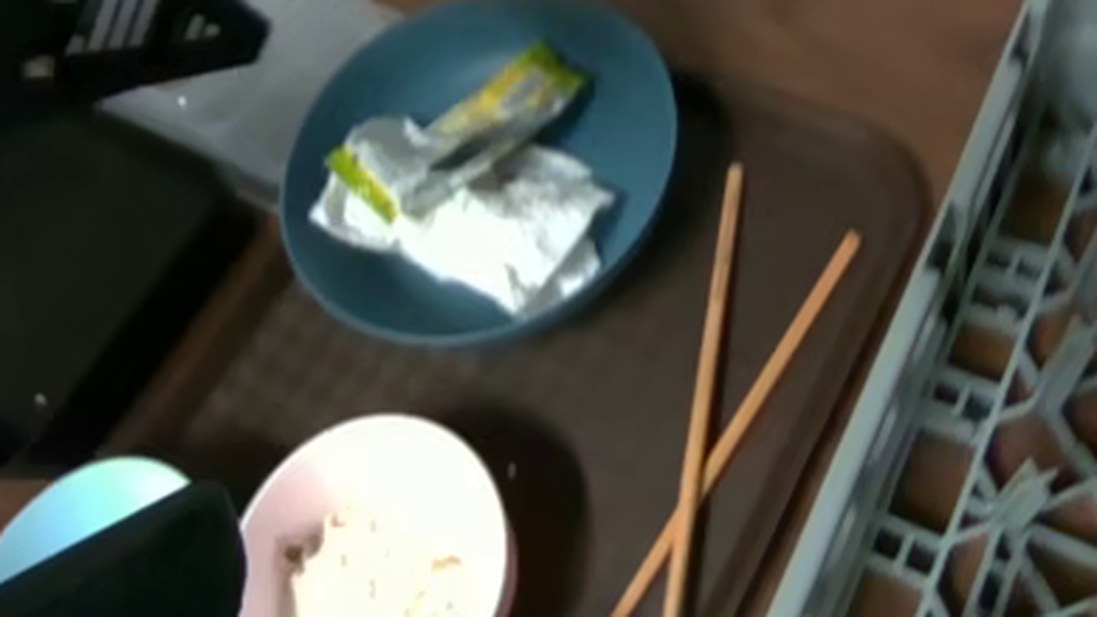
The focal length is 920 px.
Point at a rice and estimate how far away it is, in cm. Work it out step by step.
Pixel: (376, 598)
Opposite edges: (289, 608), (461, 608)
Apparent size = 461 - 289 = 172 px
Actual size: about 7.3 cm
Distance = focal length * actual size / apparent size = 920 * 7.3 / 172 = 39.0 cm
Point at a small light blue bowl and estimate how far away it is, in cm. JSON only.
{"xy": [438, 54], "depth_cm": 50.0}
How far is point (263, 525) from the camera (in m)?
0.38
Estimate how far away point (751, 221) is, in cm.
45.0
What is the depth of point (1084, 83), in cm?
42.2
